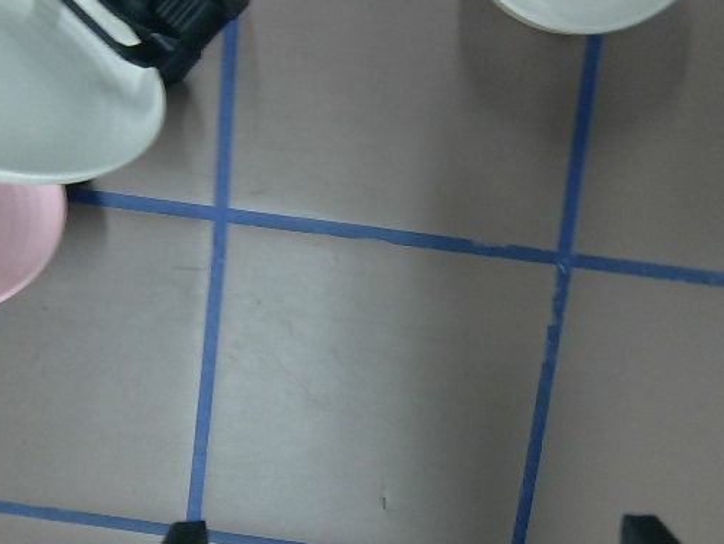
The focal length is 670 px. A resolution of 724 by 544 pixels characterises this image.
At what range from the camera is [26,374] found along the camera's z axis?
19.01 inches

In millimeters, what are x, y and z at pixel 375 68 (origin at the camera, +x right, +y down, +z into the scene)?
(9, -136, 454)

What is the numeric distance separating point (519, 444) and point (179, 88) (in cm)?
34.6

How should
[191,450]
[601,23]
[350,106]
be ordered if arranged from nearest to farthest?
[601,23], [350,106], [191,450]

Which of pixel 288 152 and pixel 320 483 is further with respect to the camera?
pixel 320 483

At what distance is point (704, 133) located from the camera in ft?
1.500

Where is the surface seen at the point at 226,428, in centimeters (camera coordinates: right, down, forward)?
(-9.9, 11.5, 48.7)

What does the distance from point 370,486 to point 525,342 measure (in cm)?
15.5

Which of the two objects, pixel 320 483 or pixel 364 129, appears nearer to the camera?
pixel 364 129

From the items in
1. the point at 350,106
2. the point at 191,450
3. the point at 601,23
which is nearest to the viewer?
the point at 601,23

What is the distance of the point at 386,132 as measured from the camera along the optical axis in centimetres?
45.9

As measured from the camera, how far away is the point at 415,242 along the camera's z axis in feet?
1.538

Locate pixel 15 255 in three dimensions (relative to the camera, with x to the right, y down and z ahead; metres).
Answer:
(-0.213, -0.010, 0.410)

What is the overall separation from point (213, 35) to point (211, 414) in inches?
10.36

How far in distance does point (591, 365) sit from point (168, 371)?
304 mm

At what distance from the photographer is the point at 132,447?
48.9cm

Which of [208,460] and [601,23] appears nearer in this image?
[601,23]

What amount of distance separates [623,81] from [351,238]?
0.210 meters

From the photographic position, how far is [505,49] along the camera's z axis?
0.452 meters

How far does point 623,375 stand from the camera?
47.9cm

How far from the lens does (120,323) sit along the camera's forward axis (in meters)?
0.478

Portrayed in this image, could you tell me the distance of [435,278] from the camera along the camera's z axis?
472 mm

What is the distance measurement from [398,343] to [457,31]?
21.6 centimetres
